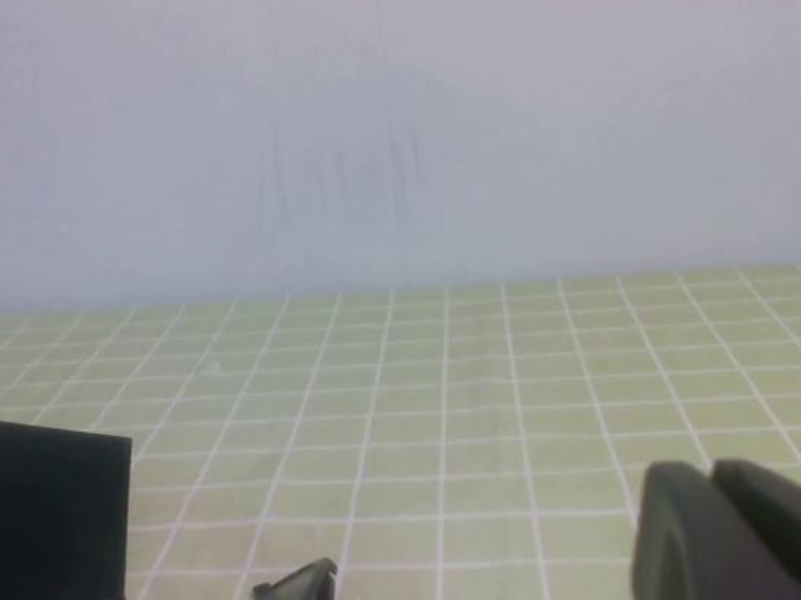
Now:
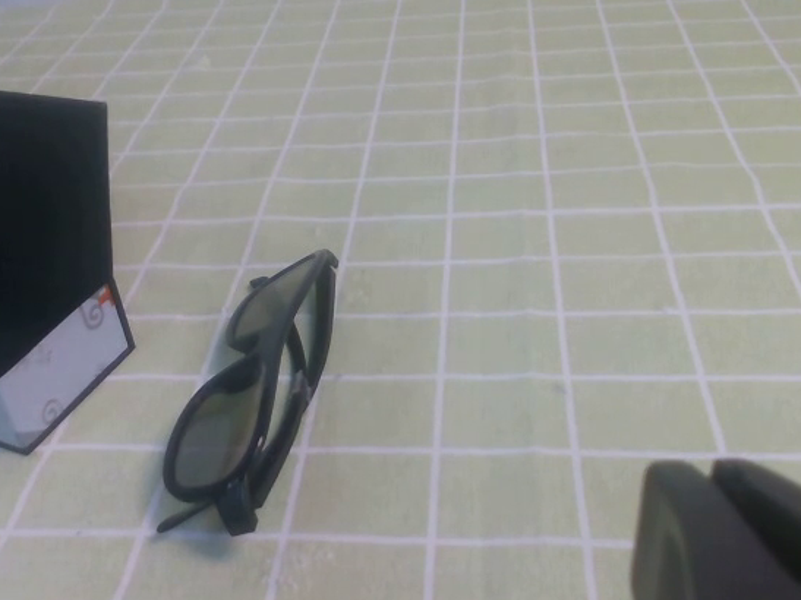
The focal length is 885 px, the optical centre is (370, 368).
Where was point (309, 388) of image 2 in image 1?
out of view
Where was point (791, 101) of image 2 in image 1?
[748, 403]
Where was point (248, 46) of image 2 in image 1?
[255, 350]
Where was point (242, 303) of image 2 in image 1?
out of view
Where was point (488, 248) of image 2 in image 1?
[478, 550]
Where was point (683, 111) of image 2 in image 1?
[650, 413]
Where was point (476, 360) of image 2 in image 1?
out of view
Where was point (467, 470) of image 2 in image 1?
out of view
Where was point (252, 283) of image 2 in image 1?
[255, 589]
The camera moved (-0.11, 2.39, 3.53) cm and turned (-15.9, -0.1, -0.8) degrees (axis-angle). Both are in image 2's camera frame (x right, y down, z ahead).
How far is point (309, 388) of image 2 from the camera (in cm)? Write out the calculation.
Same point in image 1: out of view, so can't triangulate
Depth by eye ≈ 35.5 cm
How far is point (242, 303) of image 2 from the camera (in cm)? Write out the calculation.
Same point in image 1: out of view, so can't triangulate
Depth by eye ≈ 38.8 cm
